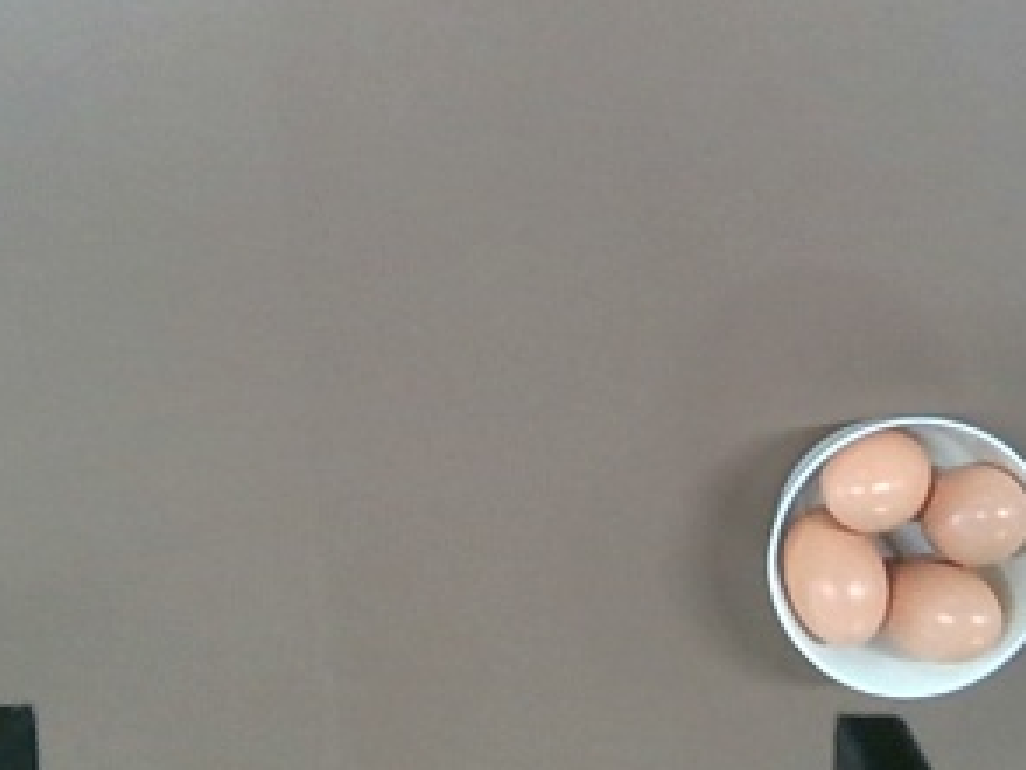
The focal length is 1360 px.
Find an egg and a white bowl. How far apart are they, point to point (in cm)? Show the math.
Egg: pixel (835, 568), depth ~ 54.6 cm
White bowl: pixel (1024, 579), depth ~ 55.1 cm
Offset in the image plane ~ 7.9 cm
Depth offset = 55.1 - 54.6 = 0.5 cm
Total distance = sqrt(offset in the image plane**2 + depth offset**2) = sqrt(7.9**2 + 0.5**2) = 7.9 cm
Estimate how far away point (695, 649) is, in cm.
59.7
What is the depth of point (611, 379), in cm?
58.1
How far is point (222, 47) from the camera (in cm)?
56.2
